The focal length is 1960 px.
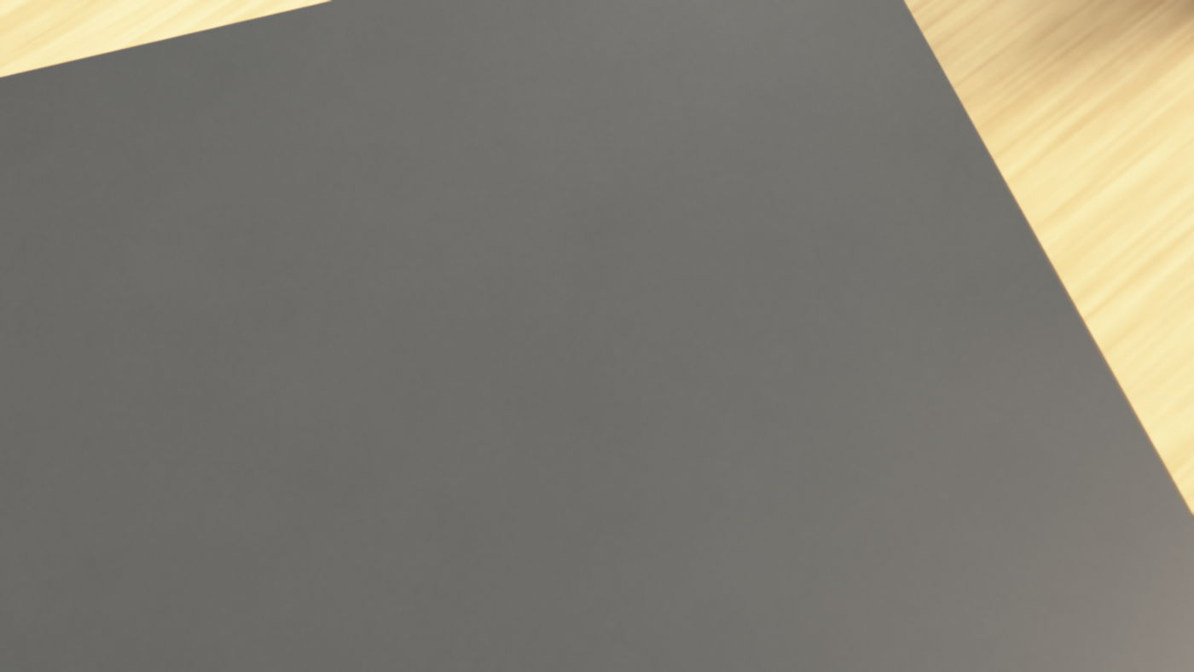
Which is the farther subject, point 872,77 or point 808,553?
point 872,77

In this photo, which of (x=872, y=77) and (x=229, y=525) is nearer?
(x=229, y=525)

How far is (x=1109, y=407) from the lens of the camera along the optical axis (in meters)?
0.25

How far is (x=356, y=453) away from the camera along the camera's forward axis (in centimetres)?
25.1

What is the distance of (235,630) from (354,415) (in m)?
0.03

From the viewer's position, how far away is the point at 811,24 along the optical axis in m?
0.29

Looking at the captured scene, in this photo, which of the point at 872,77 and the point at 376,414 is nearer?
the point at 376,414

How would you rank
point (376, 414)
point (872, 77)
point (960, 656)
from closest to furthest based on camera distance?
point (960, 656), point (376, 414), point (872, 77)

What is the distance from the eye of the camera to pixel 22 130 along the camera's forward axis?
0.29 metres

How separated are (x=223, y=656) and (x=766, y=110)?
0.363 feet

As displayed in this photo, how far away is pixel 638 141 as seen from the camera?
0.28 m

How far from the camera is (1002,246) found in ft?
0.88

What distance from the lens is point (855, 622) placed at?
0.767 ft

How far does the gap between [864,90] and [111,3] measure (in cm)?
14.4

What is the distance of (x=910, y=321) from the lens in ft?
0.85

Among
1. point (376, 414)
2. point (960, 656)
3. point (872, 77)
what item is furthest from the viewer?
point (872, 77)

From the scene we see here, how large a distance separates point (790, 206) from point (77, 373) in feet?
0.33

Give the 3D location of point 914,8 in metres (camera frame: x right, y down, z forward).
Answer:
(0.055, -0.057, 0.341)

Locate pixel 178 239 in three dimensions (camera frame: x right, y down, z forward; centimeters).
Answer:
(-5.8, -1.4, 27.3)

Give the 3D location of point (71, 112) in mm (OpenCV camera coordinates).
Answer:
(-78, -33, 289)

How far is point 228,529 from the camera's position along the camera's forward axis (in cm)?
24.5

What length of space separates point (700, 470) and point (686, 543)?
0.01 meters

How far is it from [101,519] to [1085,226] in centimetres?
15.9
